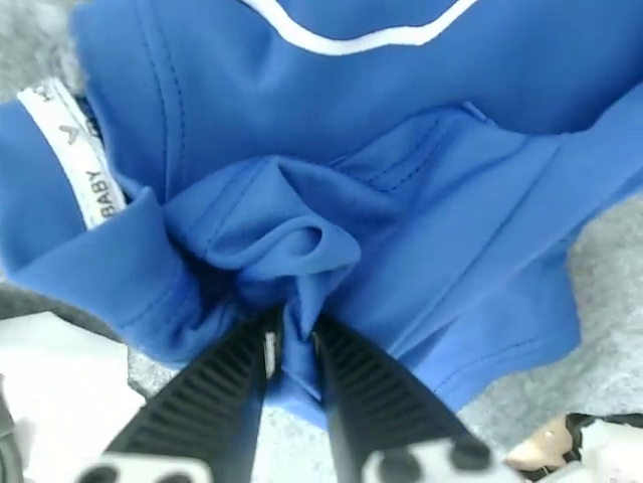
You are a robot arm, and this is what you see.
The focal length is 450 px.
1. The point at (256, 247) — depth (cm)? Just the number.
12.1
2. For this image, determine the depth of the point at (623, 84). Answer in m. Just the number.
0.137
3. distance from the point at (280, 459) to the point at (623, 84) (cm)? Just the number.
20.4
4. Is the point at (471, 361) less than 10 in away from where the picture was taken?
yes
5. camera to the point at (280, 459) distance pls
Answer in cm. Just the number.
21.8
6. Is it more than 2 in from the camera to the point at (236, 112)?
yes
